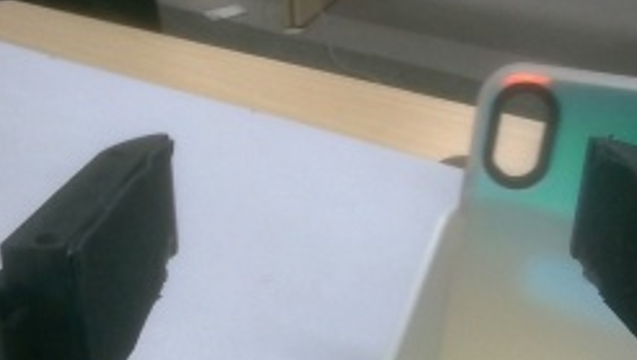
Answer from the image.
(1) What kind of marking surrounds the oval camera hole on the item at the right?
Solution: A dark ring
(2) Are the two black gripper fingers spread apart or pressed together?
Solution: Spread apart
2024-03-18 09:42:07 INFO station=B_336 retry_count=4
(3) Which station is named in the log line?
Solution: B_336
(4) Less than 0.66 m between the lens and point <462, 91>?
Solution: no
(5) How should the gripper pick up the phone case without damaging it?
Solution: Grip it gently by the edges
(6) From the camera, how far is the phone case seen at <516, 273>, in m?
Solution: Somewhere near 0.185 m.
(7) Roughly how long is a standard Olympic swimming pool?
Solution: 50 metres
